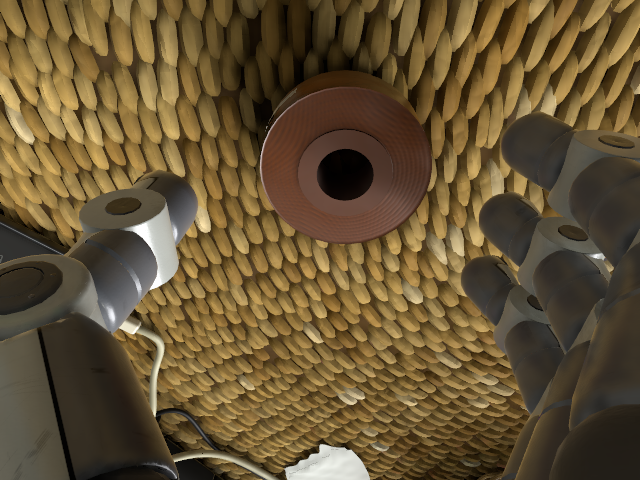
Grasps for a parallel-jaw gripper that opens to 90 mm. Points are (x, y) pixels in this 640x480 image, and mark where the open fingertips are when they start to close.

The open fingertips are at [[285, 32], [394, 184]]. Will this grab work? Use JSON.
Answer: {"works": false, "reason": "finger_hits_object"}

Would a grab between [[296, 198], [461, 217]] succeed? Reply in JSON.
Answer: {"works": false, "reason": "finger_hits_object"}

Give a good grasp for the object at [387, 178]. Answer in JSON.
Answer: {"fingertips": [[256, 157], [437, 152]]}

